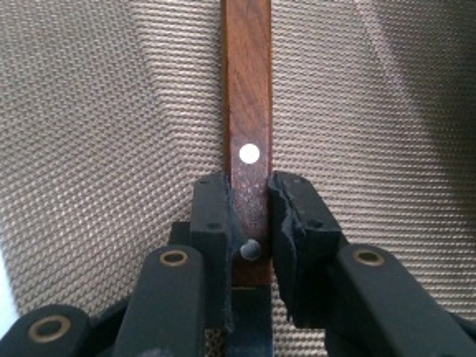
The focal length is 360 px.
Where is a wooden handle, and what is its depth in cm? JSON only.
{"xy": [245, 32], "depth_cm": 9.6}
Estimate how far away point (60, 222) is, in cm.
10.8
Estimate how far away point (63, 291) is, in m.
0.104
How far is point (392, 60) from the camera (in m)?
0.135
